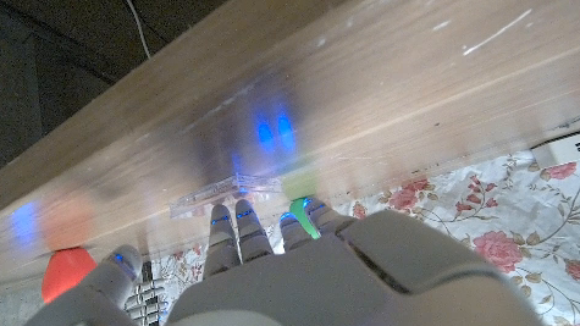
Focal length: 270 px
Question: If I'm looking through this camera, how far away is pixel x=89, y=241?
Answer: It's 26.3 centimetres away.

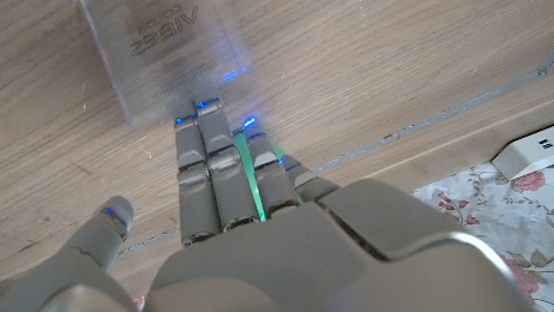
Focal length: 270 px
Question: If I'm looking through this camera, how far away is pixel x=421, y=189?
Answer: It's 61.4 centimetres away.

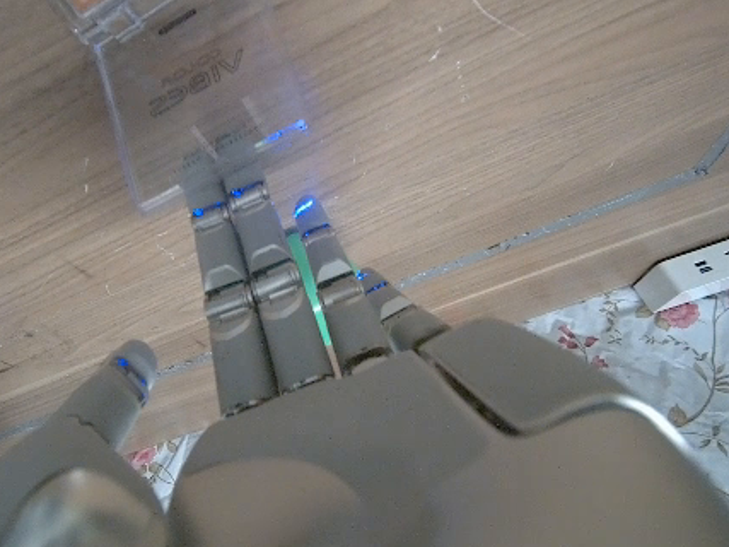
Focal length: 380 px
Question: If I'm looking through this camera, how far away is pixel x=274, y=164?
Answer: It's 22.2 centimetres away.

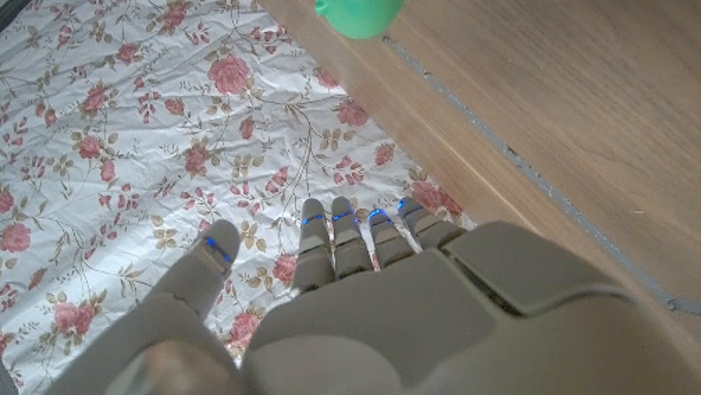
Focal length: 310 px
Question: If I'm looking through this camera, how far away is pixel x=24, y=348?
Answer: It's 59.4 centimetres away.

